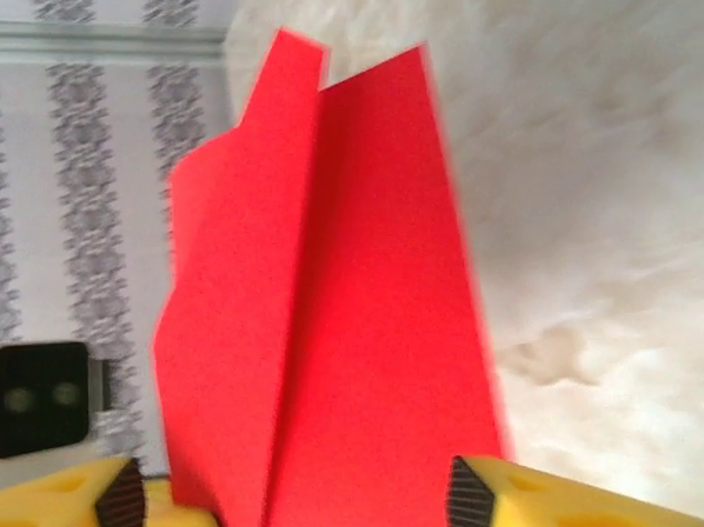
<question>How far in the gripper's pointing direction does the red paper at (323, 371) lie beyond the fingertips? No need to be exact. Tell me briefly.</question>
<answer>Looks like 5 cm.</answer>
